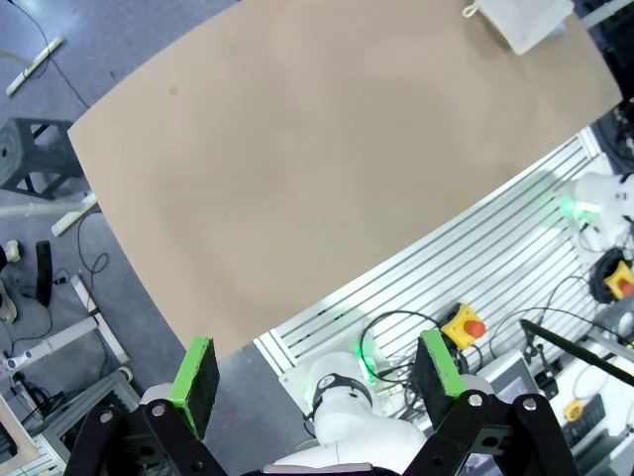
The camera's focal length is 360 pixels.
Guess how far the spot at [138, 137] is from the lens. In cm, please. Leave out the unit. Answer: 63.8
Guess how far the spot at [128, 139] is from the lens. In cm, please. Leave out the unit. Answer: 63.8
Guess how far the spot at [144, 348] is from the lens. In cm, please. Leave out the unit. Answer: 163.4
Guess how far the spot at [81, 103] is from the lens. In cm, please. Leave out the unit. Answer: 150.2
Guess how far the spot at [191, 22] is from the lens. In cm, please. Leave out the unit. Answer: 145.6
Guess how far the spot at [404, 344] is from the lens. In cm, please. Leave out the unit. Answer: 81.1
